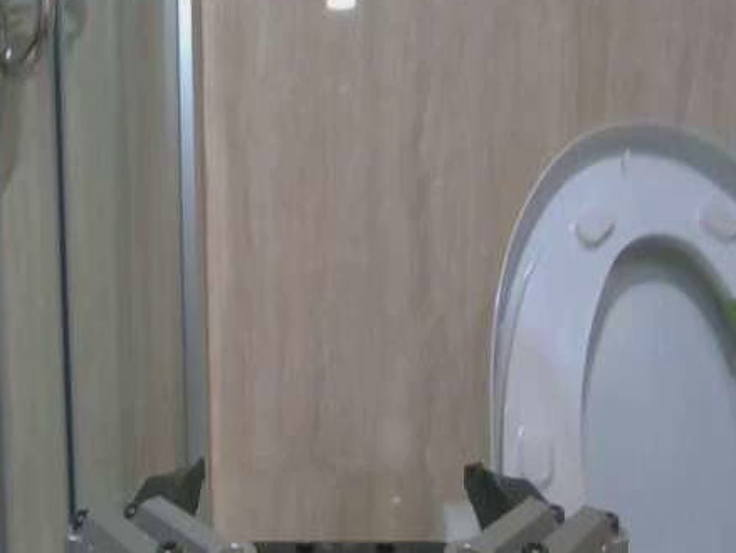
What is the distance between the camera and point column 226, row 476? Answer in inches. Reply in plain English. In camera coordinates, point column 226, row 476 has a depth of 37.5 in.
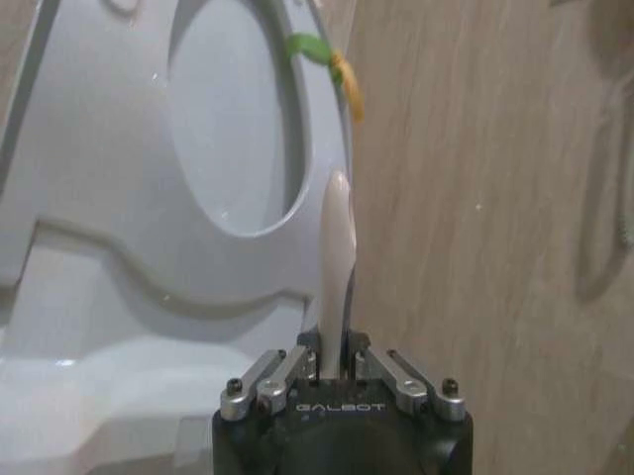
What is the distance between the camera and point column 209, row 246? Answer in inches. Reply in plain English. In camera coordinates, point column 209, row 246 has a depth of 13.3 in.
